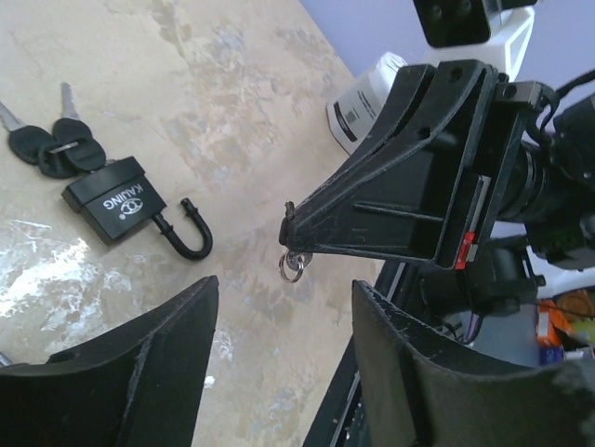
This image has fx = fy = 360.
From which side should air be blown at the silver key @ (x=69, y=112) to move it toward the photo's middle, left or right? left
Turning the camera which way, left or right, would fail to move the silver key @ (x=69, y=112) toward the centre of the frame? right
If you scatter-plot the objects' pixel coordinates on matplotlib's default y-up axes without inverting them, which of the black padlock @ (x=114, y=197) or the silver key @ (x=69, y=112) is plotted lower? the silver key
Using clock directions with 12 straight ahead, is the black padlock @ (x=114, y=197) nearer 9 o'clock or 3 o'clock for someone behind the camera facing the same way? 9 o'clock
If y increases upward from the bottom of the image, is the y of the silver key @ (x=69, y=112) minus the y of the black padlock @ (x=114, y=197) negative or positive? positive
